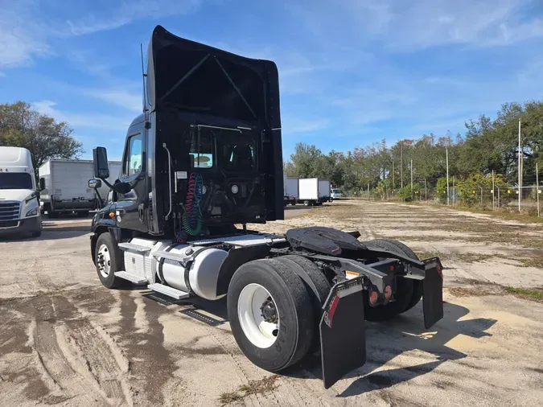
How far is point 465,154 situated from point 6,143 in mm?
52885

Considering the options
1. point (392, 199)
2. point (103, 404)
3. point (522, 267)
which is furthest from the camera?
point (392, 199)

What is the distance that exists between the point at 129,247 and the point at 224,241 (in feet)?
6.06

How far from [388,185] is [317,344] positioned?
6665cm

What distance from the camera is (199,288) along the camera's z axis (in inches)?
195

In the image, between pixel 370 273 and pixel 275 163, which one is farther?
pixel 275 163

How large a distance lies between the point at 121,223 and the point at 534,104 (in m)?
54.6

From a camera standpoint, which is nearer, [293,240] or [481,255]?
[293,240]

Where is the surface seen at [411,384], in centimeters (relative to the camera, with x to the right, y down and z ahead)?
(123, 159, 354)

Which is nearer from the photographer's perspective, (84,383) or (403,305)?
(84,383)

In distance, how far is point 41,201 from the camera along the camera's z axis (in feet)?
89.0

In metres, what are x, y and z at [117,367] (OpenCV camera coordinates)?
(-1.52, 1.63, 4.00)

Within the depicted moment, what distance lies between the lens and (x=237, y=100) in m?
6.68

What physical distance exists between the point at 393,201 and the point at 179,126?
56408 millimetres

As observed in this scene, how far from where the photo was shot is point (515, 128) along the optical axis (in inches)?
1885

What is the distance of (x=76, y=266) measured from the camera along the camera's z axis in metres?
9.45

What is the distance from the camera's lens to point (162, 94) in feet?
19.2

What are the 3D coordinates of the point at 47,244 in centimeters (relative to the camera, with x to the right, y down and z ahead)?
(-745, 138, 1345)

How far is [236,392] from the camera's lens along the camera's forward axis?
136 inches

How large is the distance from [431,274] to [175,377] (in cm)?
278

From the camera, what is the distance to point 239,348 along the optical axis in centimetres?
439

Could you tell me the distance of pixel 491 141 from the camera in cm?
5041

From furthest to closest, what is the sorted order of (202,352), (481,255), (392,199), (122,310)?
(392,199) > (481,255) > (122,310) > (202,352)
